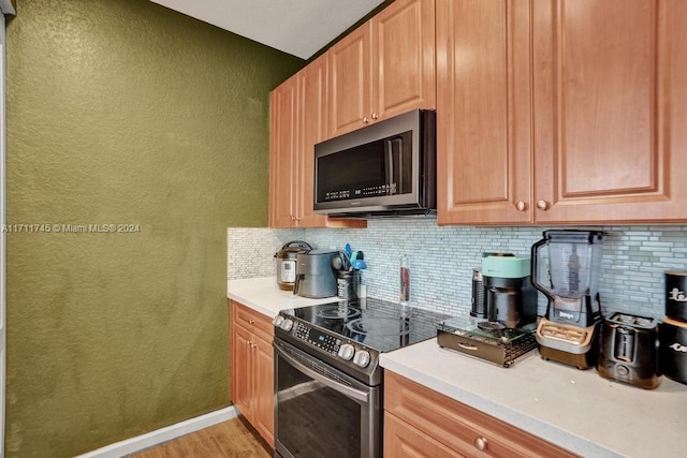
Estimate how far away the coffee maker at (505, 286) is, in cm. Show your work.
Endpoints: (509, 253), (509, 329)
Real size ≈ 28.5 cm
Apparent size = 329 − 253 = 76 px
Focal length ≈ 340 px
Depth = focal length × real size ÷ apparent size = 340 × 28.5 ÷ 76 = 127.5 cm
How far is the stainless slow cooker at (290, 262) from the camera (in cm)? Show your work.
Endpoints: (302, 240), (279, 289)
Real size ≈ 36.3 cm
Apparent size = √((302 − 279)² + (289 − 240)²) = 54 px
Depth = focal length × real size ÷ apparent size = 340 × 36.3 ÷ 54 = 228.6 cm
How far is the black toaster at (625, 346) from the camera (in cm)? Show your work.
Endpoints: (628, 313), (628, 384)
Real size ≈ 19.3 cm
Apparent size = 384 − 313 = 71 px
Depth = focal length × real size ÷ apparent size = 340 × 19.3 ÷ 71 = 92.4 cm
